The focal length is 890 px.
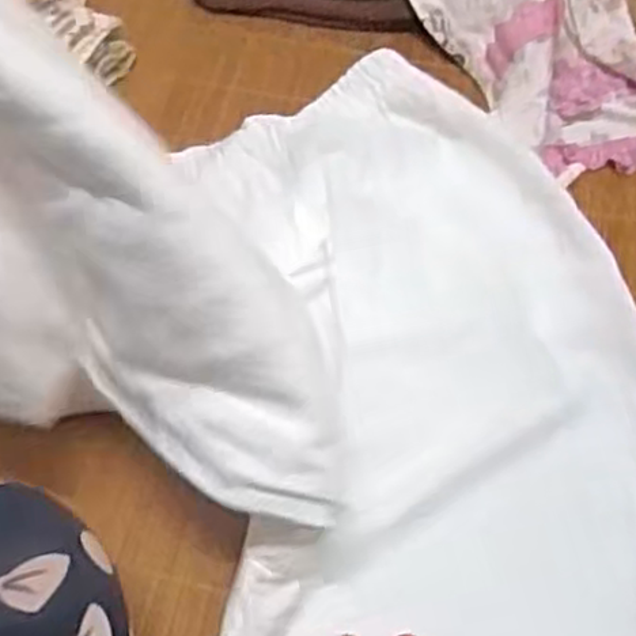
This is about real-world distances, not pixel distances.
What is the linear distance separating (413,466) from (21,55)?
1.013 feet

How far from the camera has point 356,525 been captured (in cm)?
49.1

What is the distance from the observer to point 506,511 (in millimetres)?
494

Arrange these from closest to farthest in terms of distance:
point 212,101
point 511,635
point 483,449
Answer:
point 511,635 → point 483,449 → point 212,101

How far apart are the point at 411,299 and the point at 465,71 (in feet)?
0.735

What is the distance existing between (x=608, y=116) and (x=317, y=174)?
0.715ft

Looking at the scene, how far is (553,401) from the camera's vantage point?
524mm

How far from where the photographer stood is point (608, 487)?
0.495 meters

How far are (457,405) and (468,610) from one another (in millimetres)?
116

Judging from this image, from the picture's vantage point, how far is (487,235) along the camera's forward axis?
0.584 metres

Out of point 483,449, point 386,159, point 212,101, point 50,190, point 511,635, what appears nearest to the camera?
point 50,190

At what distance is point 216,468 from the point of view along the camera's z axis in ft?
1.296

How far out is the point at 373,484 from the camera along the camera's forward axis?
504 millimetres

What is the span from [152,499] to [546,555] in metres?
0.214

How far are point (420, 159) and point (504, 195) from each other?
0.207 feet

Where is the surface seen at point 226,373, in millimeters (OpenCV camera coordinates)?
(-40, 23, 383)

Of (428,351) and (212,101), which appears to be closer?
(428,351)

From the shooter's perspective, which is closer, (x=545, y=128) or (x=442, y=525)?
(x=442, y=525)

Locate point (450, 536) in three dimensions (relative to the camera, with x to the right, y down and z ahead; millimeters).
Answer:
(70, 116, 489)

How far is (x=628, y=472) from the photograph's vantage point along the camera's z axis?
0.498 meters

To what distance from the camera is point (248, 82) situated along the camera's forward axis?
689 mm

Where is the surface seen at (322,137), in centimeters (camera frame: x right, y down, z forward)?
(0.3, -12.7, 62.2)

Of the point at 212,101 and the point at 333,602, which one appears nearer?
the point at 333,602
